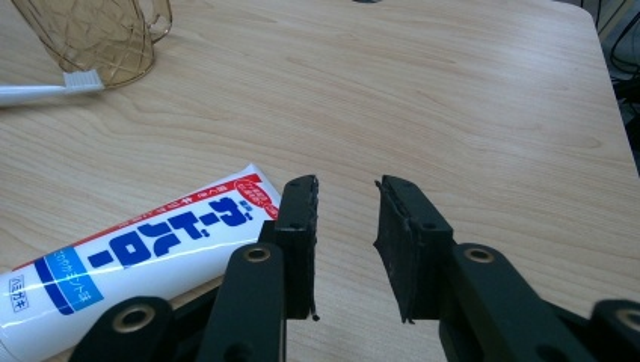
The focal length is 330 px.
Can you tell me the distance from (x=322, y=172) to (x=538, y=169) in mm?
149

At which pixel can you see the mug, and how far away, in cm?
(91, 35), 22.8 cm

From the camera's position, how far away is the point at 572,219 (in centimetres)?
20.2

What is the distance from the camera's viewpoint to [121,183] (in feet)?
0.663

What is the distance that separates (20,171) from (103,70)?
0.297 feet

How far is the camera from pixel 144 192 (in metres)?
0.199

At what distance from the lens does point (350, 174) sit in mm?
215

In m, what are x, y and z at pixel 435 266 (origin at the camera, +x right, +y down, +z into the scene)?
(0.026, 0.019, 0.074)

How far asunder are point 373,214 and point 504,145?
119mm

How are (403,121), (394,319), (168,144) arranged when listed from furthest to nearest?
(403,121)
(168,144)
(394,319)

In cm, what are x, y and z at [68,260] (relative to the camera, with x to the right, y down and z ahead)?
(-10.5, 3.3, 13.6)

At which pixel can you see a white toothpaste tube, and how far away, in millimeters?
(144, 249), 146 millimeters

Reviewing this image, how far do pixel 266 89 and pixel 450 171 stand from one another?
0.153 metres

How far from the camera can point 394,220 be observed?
8.7 centimetres

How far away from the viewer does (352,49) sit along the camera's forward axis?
303mm

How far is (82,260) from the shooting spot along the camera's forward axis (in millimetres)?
137

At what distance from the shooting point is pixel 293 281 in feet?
0.256

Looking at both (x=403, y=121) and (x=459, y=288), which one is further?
(x=403, y=121)

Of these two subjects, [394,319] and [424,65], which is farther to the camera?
[424,65]
